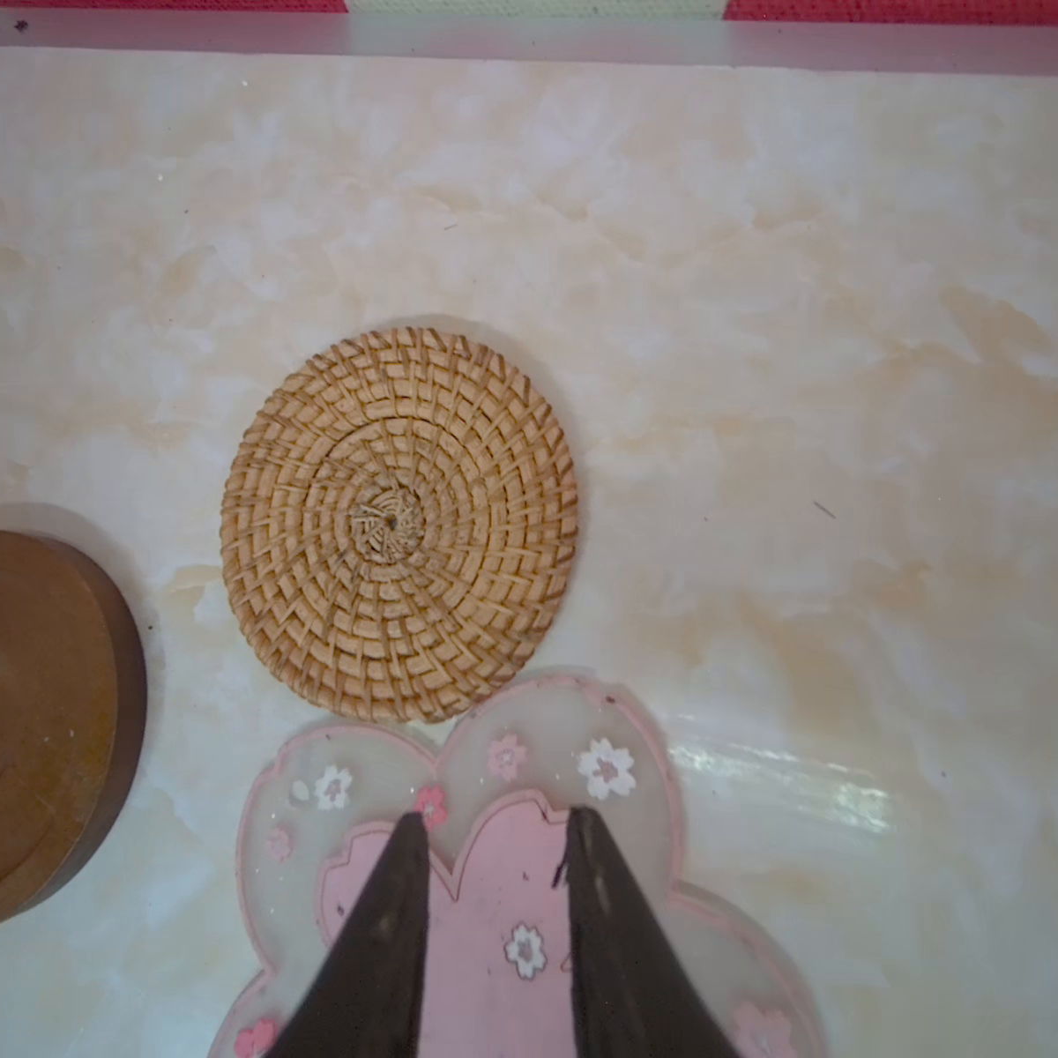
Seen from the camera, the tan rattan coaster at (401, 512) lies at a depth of 6.8 inches.
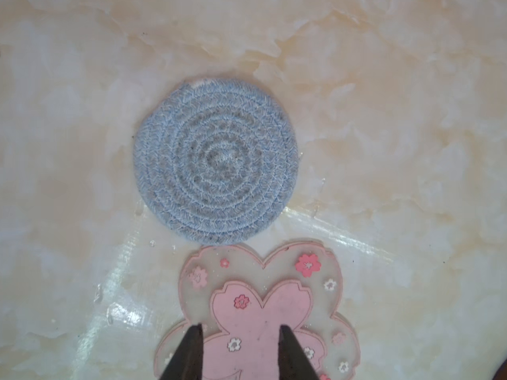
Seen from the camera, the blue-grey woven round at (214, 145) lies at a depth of 7.1 inches.
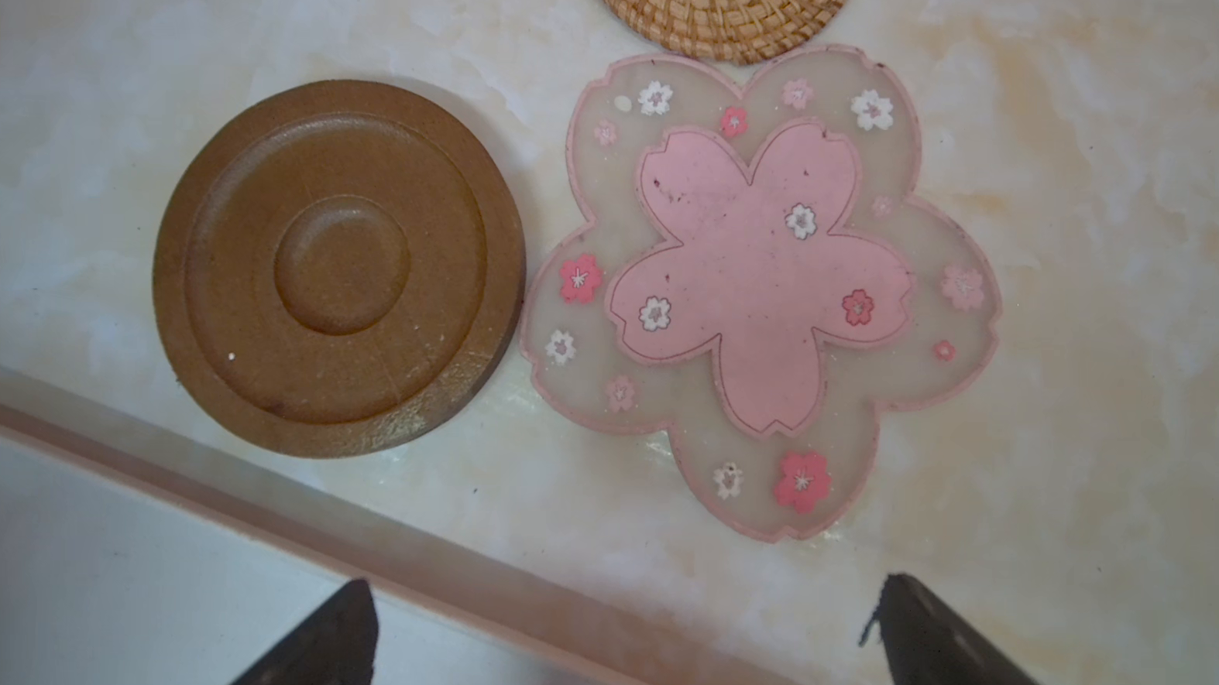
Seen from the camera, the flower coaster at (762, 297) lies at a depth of 6.7 inches.
